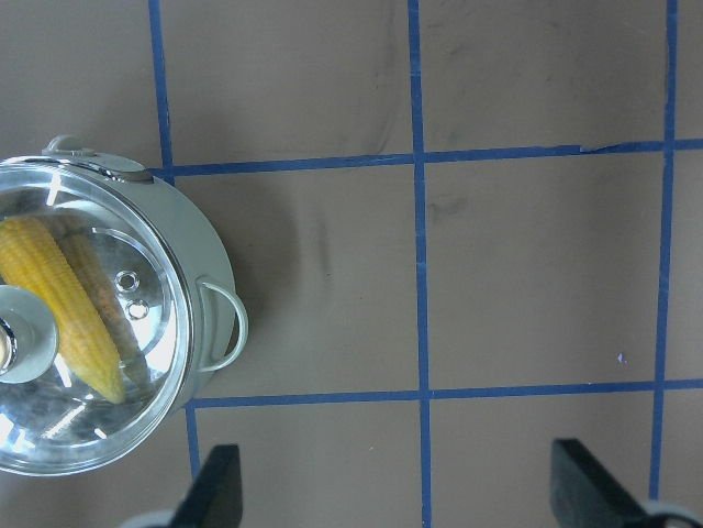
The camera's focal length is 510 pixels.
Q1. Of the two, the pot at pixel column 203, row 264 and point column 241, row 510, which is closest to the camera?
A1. point column 241, row 510

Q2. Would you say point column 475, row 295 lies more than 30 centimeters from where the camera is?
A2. yes

